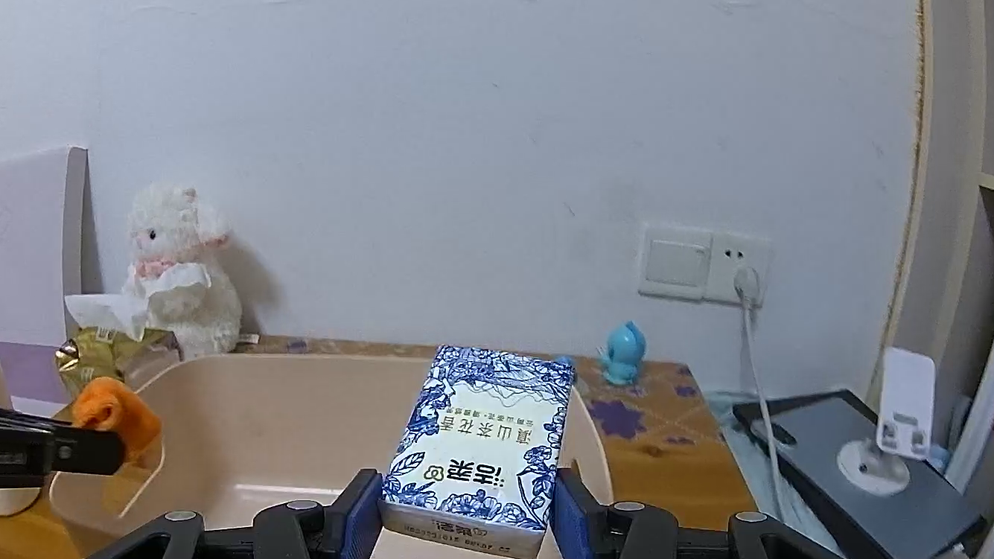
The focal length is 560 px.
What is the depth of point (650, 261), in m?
0.653
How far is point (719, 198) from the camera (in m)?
0.614
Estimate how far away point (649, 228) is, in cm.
64.1
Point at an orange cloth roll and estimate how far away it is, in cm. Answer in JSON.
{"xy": [104, 404], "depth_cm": 20.6}
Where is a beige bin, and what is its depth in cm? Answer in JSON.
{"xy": [257, 431], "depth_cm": 41.9}
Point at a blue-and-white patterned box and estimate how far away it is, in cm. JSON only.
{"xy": [472, 471], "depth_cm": 13.7}
